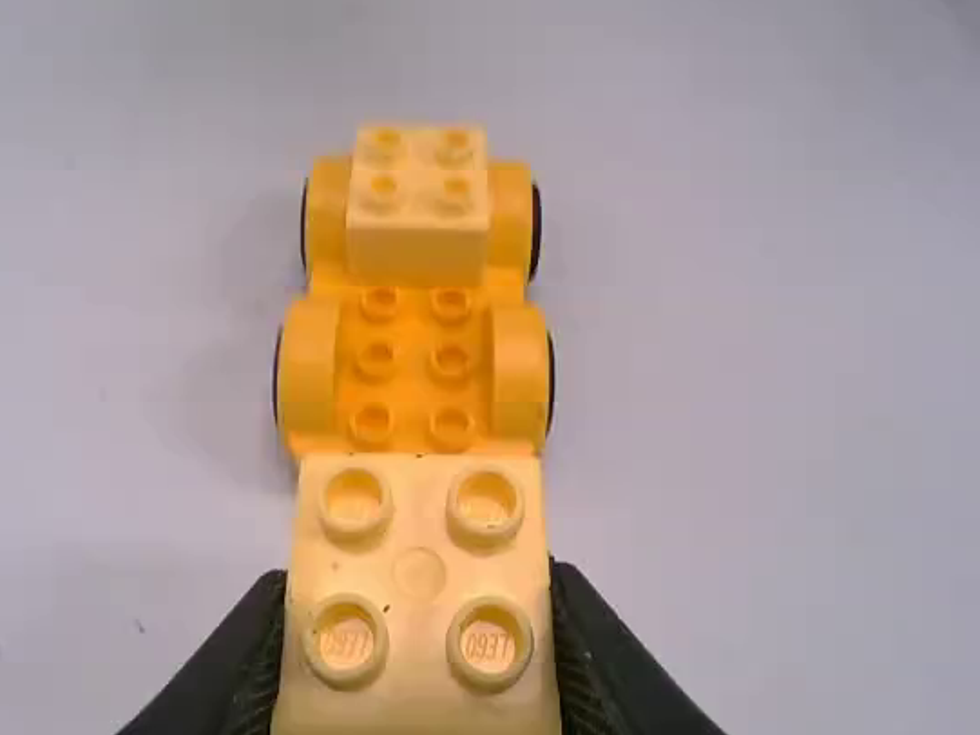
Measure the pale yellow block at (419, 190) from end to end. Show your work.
Actual span ≈ 3.9 cm
Edge pixels: (419, 127), (419, 285)
Span in the image = 285 - 127 = 158 px
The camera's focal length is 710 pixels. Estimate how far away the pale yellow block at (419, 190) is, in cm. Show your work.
Distance from the camera = focal length × actual span / span in the image = 710 × 3.9 / 158 = 17.5 cm
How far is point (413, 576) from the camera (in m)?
0.085
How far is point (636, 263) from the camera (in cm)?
20.3
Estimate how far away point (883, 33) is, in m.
0.277
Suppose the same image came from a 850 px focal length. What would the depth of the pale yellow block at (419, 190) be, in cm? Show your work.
Distance from the camera = focal length × actual span / span in the image = 850 × 3.9 / 158 = 21.0 cm
